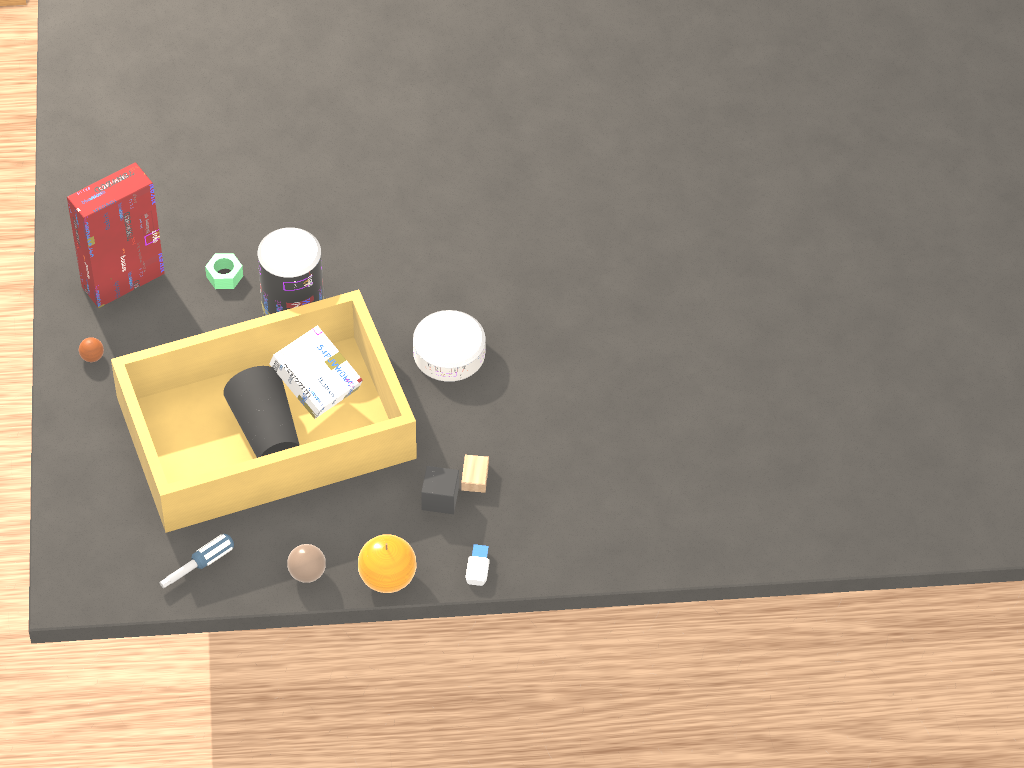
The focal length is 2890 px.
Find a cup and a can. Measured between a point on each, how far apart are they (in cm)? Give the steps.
Cup: at (262, 410), depth ≈ 328.1 cm
Can: at (449, 345), depth ≈ 337.9 cm
Offset across the image ≈ 22.3 cm
Depth offset = 337.9 − 328.1 = 9.8 cm
Total distance = √(offset across the image² + depth offset²) = √(22.3² + 9.8²) = 24.4 cm
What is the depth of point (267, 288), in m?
3.379
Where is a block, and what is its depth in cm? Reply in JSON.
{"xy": [475, 473], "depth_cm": 329.5}
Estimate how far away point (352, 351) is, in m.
3.411
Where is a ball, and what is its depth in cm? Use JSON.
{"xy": [91, 349], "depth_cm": 337.7}
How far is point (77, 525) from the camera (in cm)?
326.5
